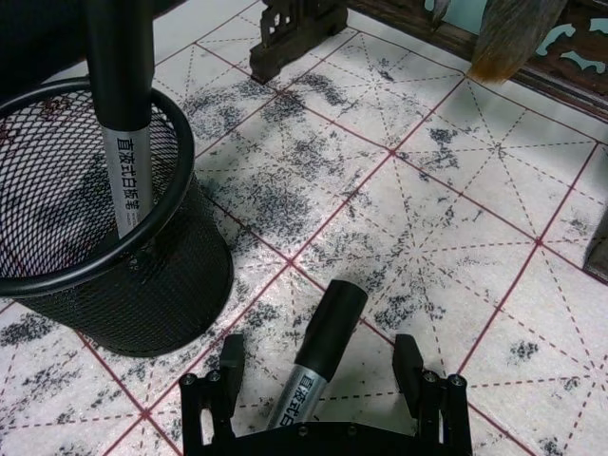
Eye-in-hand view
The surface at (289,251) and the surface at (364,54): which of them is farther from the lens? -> The surface at (364,54).
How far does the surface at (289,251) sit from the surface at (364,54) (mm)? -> 179mm.
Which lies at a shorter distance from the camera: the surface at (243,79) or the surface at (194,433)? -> The surface at (194,433).
